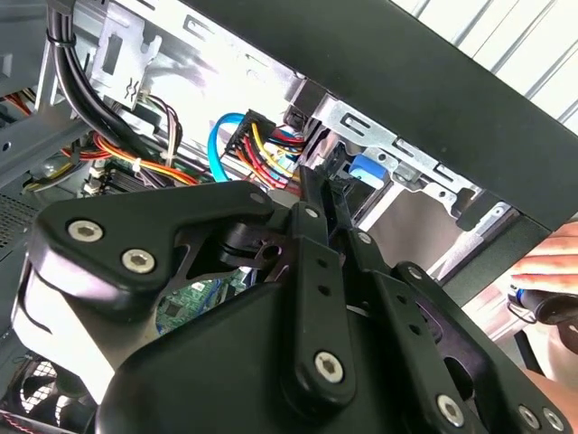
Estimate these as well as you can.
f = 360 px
[INFO] distance pixel x=320, y=108 to pixel x=377, y=395 (centimeters): 10.6
[INFO] distance from camera to pixel x=574, y=95 (centimeters): 29.2
[INFO] pixel x=377, y=395 vs pixel x=154, y=14 farther: pixel x=154, y=14
[INFO] deeper object, pixel x=153, y=37 vs pixel x=320, y=108: pixel x=153, y=37
